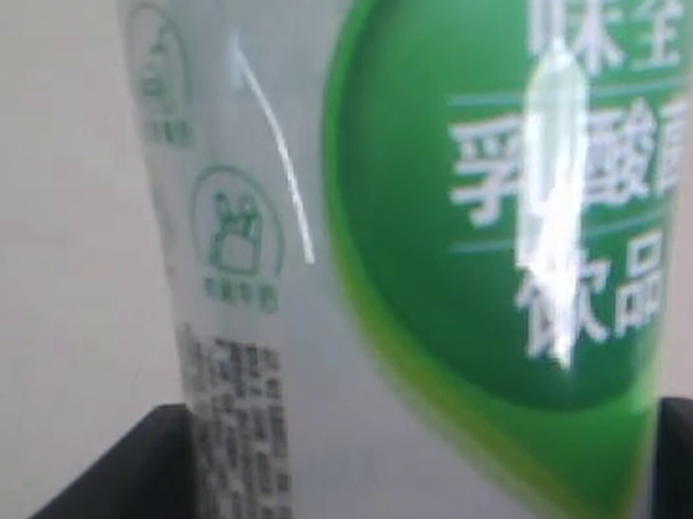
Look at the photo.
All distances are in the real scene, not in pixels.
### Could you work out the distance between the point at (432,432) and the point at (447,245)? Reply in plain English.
The 3D distance between the point at (432,432) and the point at (447,245) comes to 1.8 cm.

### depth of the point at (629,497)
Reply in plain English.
The point at (629,497) is at a depth of 9.2 cm.

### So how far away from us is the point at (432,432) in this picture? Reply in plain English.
Measured from the camera, the point at (432,432) is 8.3 cm away.

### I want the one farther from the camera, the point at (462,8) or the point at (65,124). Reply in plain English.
Seen from the camera, of the point at (462,8) and the point at (65,124) the further one is the point at (65,124).

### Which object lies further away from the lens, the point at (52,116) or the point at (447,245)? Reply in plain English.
Comparing how far the point at (52,116) and the point at (447,245) are from the camera, the farther is the point at (52,116).

